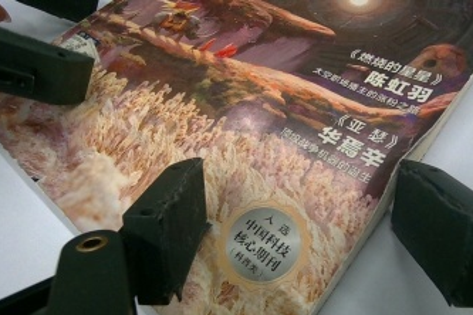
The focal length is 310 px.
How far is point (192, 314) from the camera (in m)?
0.10
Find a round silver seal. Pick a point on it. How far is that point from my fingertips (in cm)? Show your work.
Where the fingertips would meet: at (298, 188), depth ≈ 11.2 cm
Round silver seal: at (264, 237), depth ≈ 10.2 cm
Forward = object depth - fingertip depth = 10.2 - 11.2 = -1.0 cm
Right of the fingertips ≈ -1.2 cm
Down from the fingertips ≈ 1.6 cm
Total distance = sqrt(forward^2 + right^2 + down^2) = sqrt((-1.0)^2 + (-1.2)^2 + 1.6^2) = 2.2 cm
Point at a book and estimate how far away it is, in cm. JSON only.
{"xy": [300, 91], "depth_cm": 12.7}
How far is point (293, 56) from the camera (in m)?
0.14
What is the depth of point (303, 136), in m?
0.11
